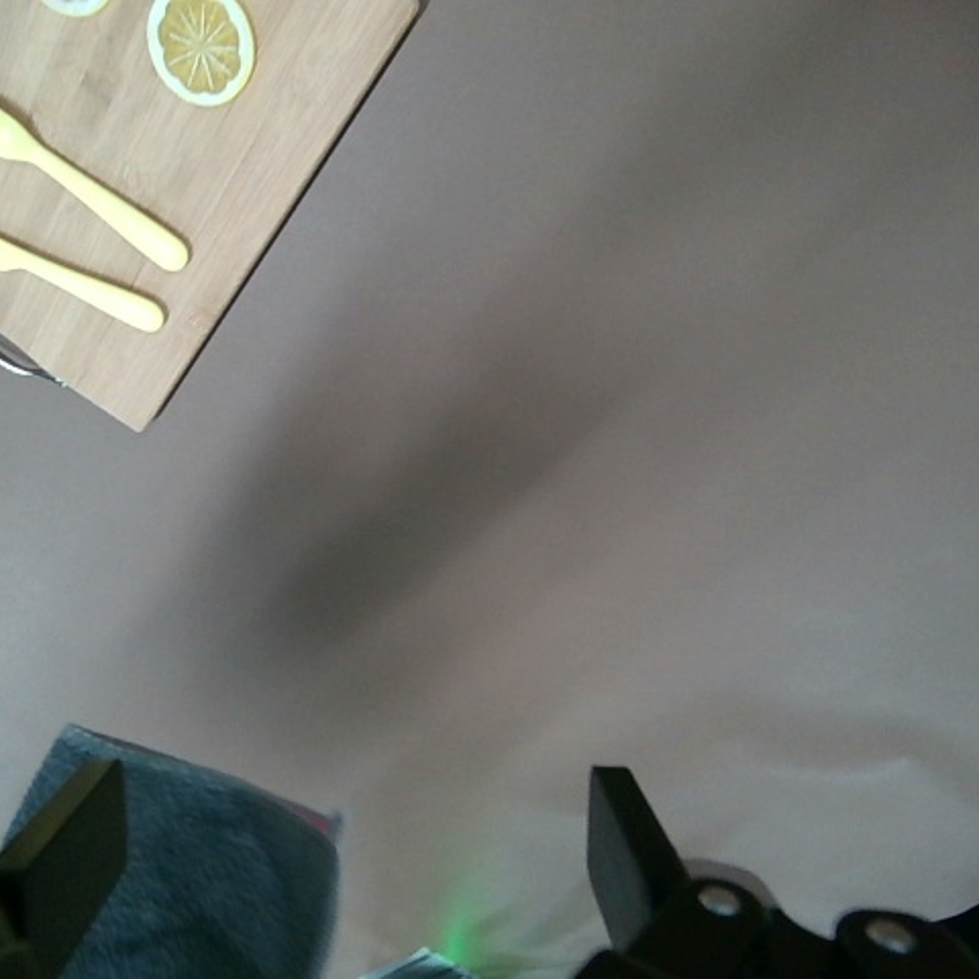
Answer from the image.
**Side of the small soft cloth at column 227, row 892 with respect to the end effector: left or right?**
left

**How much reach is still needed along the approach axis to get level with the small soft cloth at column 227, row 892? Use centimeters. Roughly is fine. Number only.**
4

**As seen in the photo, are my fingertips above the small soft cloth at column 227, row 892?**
yes

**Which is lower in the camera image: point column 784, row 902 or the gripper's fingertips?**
point column 784, row 902

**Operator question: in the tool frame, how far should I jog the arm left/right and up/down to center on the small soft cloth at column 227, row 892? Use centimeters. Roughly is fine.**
4 left; 5 down

